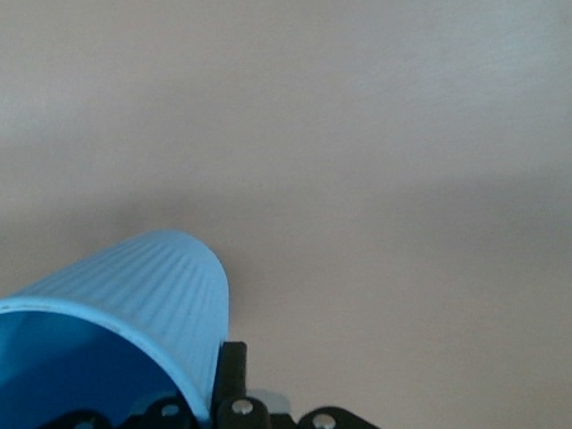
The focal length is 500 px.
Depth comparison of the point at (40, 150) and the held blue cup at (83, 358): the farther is the point at (40, 150).
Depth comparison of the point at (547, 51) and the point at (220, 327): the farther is the point at (547, 51).
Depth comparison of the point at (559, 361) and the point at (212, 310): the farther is the point at (559, 361).
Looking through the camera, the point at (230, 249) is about 46.8 cm away.
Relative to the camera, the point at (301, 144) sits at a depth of 44.5 cm.
